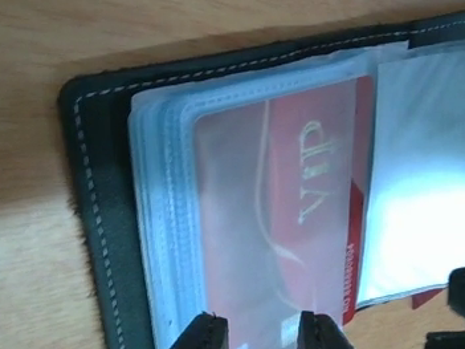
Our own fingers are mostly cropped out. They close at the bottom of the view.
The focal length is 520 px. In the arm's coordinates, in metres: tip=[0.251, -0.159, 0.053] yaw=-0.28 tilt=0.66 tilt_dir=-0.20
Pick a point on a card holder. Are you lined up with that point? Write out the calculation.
Card holder: at (94, 102)
Spot straight below the gripper: (169, 253)
Error right in the picture ≈ -0.011 m
Error up in the picture ≈ 0.037 m
Picture right, in the arm's axes = (cos(yaw), sin(yaw)) = (cos(-0.28), sin(-0.28)) = (0.961, -0.276)
Picture up, in the arm's axes = (-sin(yaw), cos(yaw)) = (0.276, 0.961)
Move = error right × picture right + error up × picture up = -0.011 × (0.961, -0.276) + 0.037 × (0.276, 0.961) = (0.000, 0.039) m
Goal = tip + move = (0.251, -0.159) + (0.000, 0.039) = (0.251, -0.120) m
Distance to move = √(0.000² + 0.039²) = 0.039 m
Lined up (within 0.02 m)? 0.039 ≥ 0.02, so no
